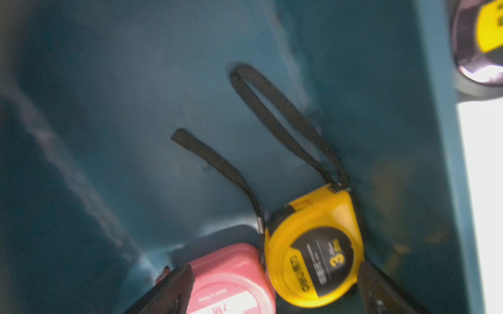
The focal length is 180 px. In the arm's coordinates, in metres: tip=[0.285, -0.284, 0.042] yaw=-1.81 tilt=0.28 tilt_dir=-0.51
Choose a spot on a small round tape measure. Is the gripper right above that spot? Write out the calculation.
Small round tape measure: pixel (313, 243)
Where the gripper would land: (258, 238)
Error right in the picture ≈ 0.031 m
Error up in the picture ≈ 0.005 m (measured in the arm's xy plane; from this camera angle, the point appears below the landing spot)
Picture right, in the arm's axes = (cos(yaw), sin(yaw)) = (cos(-1.81), sin(-1.81)) = (-0.237, -0.972)
Picture up, in the arm's axes = (-sin(yaw), cos(yaw)) = (0.972, -0.237)
Move = error right · picture right + error up · picture up = 0.031 · (-0.237, -0.972) + 0.005 · (0.972, -0.237) = (-0.002, -0.031) m
New position = tip + move = (0.285, -0.284) + (-0.002, -0.031) = (0.283, -0.315) m
Distance to move = √((-0.002)² + (-0.031)²) = 0.031 m
Lined up (within 0.02 m)? 0.031 ≥ 0.02, so no
